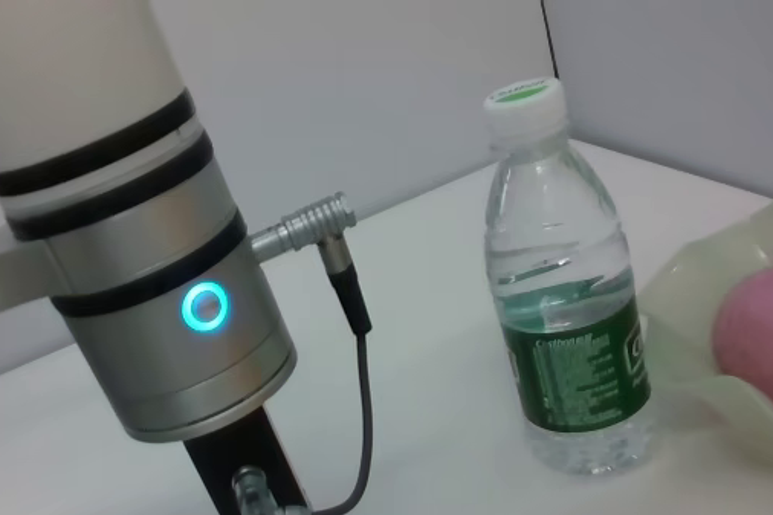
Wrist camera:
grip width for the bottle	6 centimetres
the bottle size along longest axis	18 centimetres
